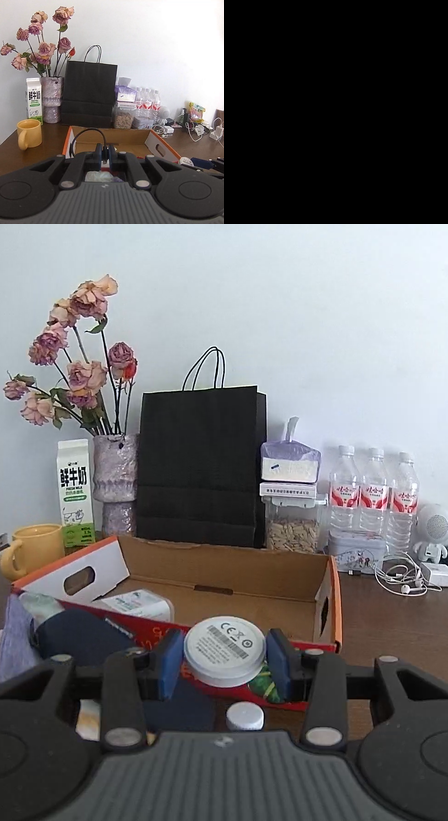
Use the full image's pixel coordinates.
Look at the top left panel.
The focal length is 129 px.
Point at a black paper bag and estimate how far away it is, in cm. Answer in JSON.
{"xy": [89, 94], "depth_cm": 62.3}
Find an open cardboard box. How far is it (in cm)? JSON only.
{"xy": [111, 136], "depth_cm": 49.9}
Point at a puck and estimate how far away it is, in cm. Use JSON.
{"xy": [186, 161], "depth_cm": 21.8}
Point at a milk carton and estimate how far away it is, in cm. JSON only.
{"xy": [34, 100], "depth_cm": 53.8}
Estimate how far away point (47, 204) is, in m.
0.041
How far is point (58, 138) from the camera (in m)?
0.495
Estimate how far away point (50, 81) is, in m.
0.561
